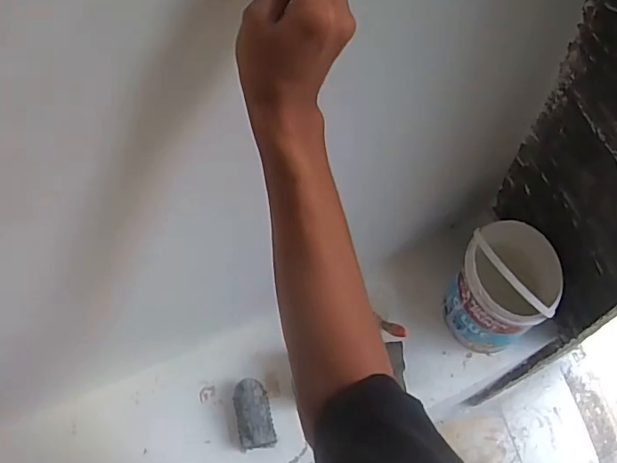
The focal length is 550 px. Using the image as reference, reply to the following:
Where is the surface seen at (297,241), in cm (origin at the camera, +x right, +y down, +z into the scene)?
(-0.7, 0.7, 38.4)

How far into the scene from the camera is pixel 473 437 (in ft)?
4.850

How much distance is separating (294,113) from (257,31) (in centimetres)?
6.0

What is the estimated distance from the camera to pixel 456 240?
3.658ft

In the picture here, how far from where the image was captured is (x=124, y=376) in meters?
0.936

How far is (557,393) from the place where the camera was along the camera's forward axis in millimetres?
1559

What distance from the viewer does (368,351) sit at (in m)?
0.385

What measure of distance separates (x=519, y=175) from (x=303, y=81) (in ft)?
2.529

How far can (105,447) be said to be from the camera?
884 mm

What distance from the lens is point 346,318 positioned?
0.384m

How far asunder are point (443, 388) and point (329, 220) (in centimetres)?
68.7

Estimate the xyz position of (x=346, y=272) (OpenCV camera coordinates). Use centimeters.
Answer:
(2.8, 2.9, 39.4)

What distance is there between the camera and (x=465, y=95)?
109.6cm

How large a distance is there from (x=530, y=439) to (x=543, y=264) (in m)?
0.849

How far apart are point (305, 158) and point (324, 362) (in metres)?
0.143

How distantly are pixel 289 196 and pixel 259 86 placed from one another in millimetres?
78

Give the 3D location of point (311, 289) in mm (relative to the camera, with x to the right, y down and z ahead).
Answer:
(3, 40, 384)

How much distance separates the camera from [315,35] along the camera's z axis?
32.5cm
